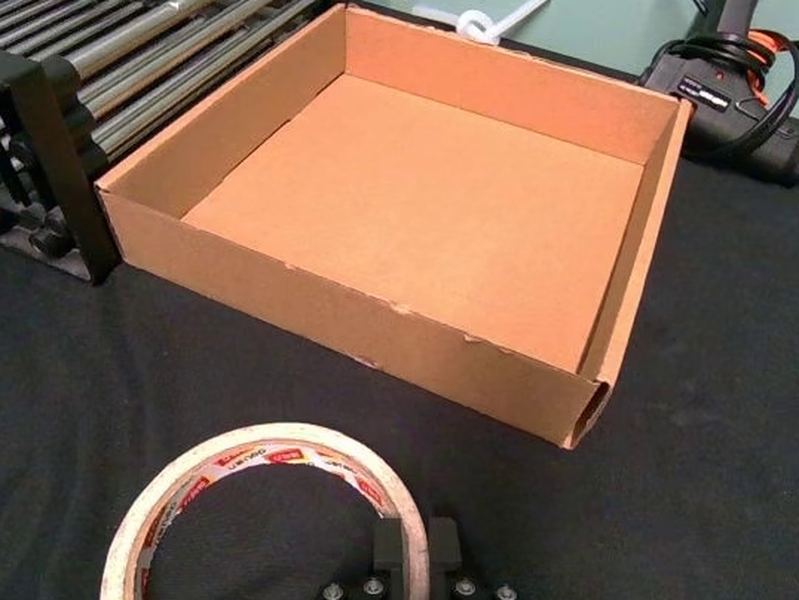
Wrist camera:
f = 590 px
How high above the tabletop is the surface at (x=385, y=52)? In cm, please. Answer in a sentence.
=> Its height is 2.0 centimeters.
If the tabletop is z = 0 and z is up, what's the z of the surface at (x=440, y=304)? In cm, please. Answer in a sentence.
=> It's 0.0 centimeters up.
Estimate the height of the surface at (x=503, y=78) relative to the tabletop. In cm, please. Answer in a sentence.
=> It's 2.5 centimeters up.
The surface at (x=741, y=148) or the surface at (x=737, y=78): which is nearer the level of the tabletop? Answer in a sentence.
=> It's the surface at (x=741, y=148).
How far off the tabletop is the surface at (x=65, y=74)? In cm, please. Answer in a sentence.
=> It's 7.6 centimeters up.
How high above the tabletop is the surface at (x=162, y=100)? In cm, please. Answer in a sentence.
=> It's 4.7 centimeters up.
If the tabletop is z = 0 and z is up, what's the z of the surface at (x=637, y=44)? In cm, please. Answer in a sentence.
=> Its height is 1.8 centimeters.
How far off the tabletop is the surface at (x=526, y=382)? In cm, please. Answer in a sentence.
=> It's 2.6 centimeters up.
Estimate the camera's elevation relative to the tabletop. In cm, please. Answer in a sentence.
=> The camera is at 17.8 centimeters.
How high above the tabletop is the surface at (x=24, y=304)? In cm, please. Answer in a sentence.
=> It's 0.0 centimeters up.
